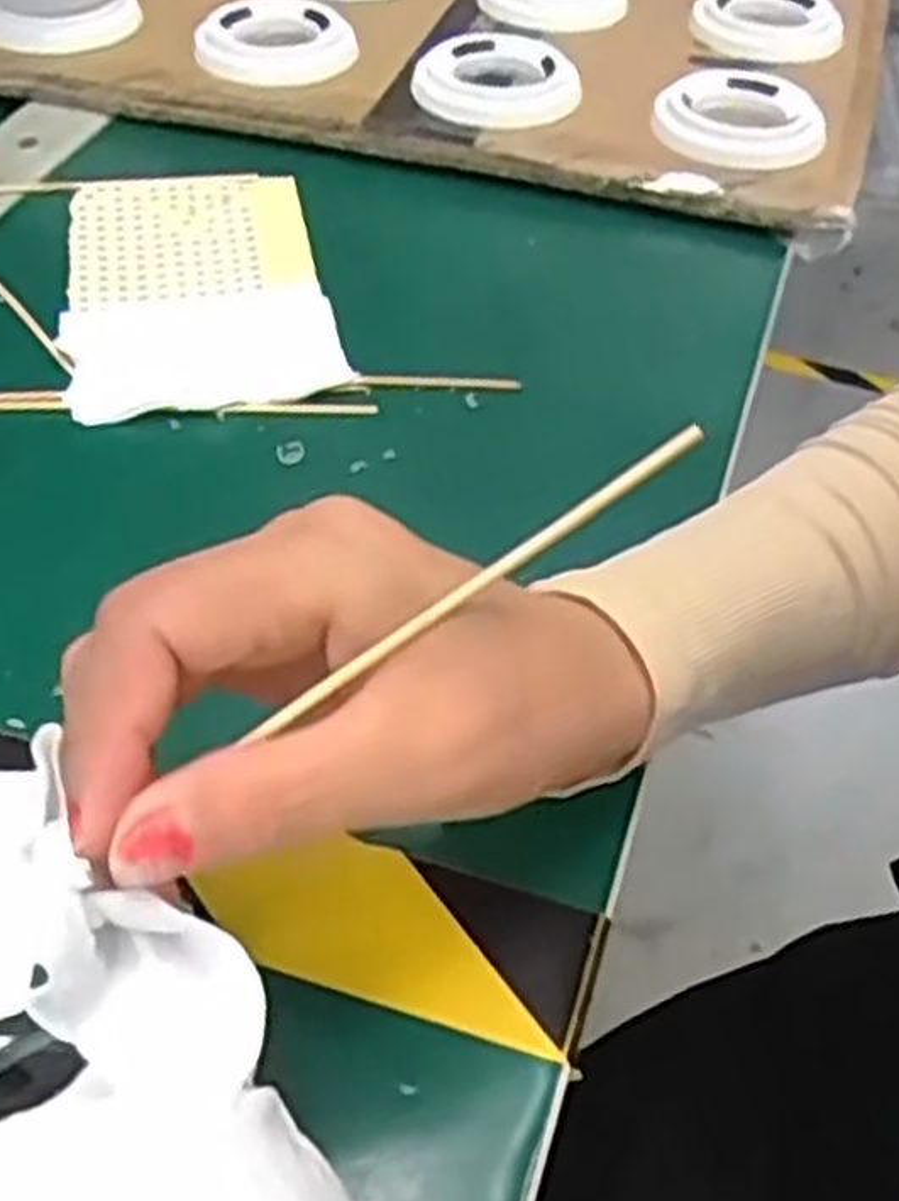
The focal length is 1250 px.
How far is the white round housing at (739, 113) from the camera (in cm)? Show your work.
Endpoints: (652, 113), (826, 129)
True size ≈ 7.4 cm
Size in the image = √((826 - 652)² + (129 - 113)²) = 175 px
Depth = focal length × true size / size in the image = 1250 × 7.4 / 175 = 52.9 cm
